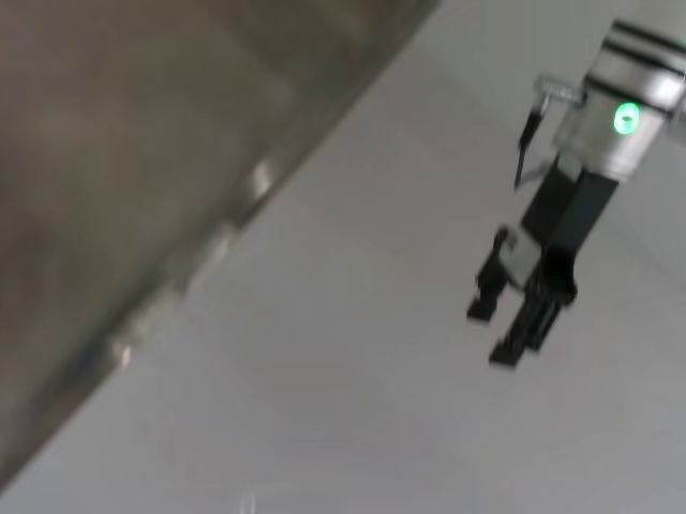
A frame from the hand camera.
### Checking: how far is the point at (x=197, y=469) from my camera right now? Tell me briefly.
Looks like 50.9 centimetres.

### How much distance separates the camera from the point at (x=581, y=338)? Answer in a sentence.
It's 66.3 centimetres away.

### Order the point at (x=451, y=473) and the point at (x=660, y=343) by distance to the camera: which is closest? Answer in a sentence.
That would be the point at (x=451, y=473).

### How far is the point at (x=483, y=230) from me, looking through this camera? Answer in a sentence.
It's 67.6 centimetres away.

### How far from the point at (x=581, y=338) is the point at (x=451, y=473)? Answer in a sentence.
They're about 20.4 centimetres apart.

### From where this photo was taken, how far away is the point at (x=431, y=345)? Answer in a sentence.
It's about 60.8 centimetres away.

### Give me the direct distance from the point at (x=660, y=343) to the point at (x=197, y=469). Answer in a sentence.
It comes to 48.7 centimetres.

